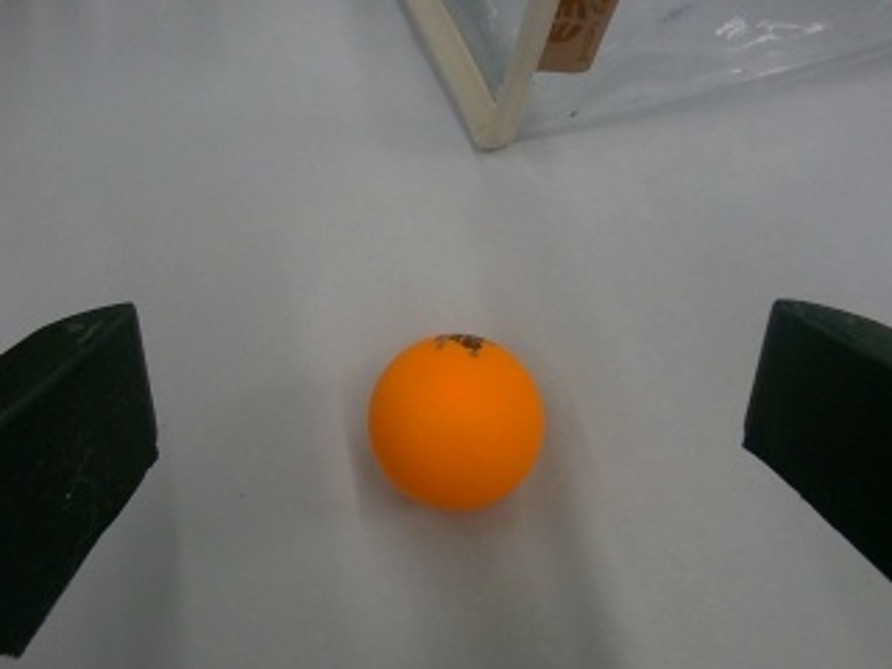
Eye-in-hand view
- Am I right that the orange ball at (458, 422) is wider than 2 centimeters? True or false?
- true
